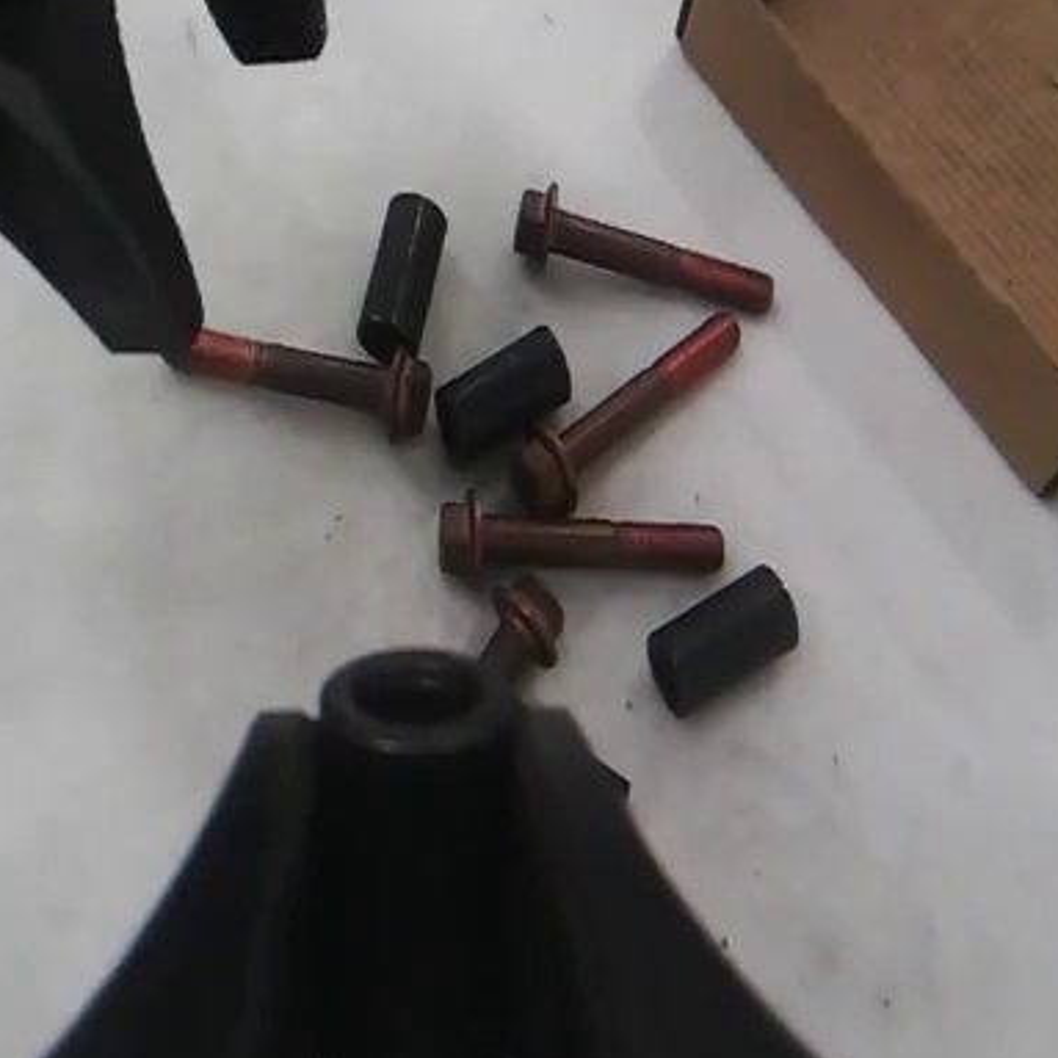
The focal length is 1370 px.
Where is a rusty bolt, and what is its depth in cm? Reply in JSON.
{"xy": [476, 540], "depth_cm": 29.0}
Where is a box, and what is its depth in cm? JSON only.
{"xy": [993, 20], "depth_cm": 36.0}
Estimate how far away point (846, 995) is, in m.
0.265
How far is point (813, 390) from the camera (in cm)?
32.3
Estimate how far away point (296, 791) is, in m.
0.103
